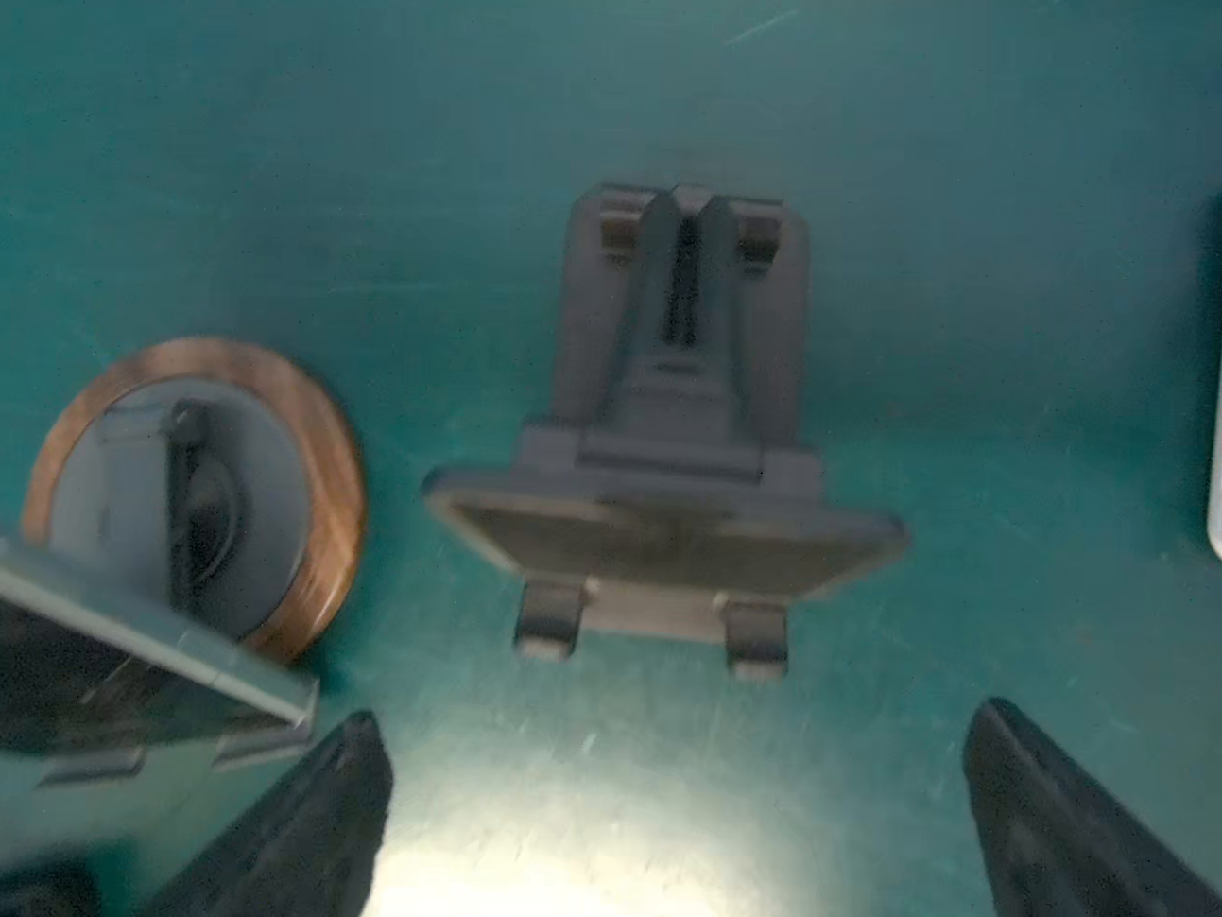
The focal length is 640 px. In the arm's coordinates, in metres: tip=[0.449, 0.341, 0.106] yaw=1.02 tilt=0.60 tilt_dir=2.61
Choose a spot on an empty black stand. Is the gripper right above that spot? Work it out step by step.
Empty black stand: pixel (666, 486)
Going straight down, the gripper lands at: (664, 640)
Error right in the picture ≈ 0.001 m
Error up in the picture ≈ 0.039 m
Picture right, in the arm's axes = (cos(yaw), sin(yaw)) = (cos(1.02), sin(1.02)) = (0.523, 0.852)
Picture up, in the arm's axes = (-sin(yaw), cos(yaw)) = (-0.852, 0.523)
Move = error right · picture right + error up · picture up = 0.001 · (0.523, 0.852) + 0.039 · (-0.852, 0.523) = (-0.033, 0.021) m
Goal = tip + move = (0.449, 0.341) + (-0.033, 0.021) = (0.416, 0.362) m
Distance to move = √((-0.033)² + 0.021²) = 0.039 m
Lined up (within 0.02 m)? 0.039 ≥ 0.02, so no
